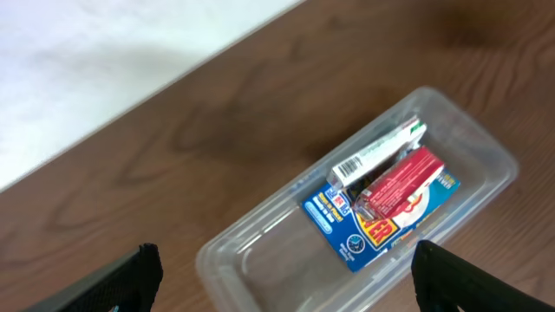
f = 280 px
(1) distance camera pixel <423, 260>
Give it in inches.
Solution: 3.5 inches.
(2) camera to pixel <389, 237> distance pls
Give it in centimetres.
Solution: 33.3 centimetres.
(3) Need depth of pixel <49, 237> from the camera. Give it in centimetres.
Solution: 39.2 centimetres.
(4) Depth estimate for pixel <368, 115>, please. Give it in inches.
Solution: 16.7 inches.
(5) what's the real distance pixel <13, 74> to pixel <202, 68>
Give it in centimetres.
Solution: 24.1 centimetres.
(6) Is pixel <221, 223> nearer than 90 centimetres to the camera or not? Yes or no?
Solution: Yes.
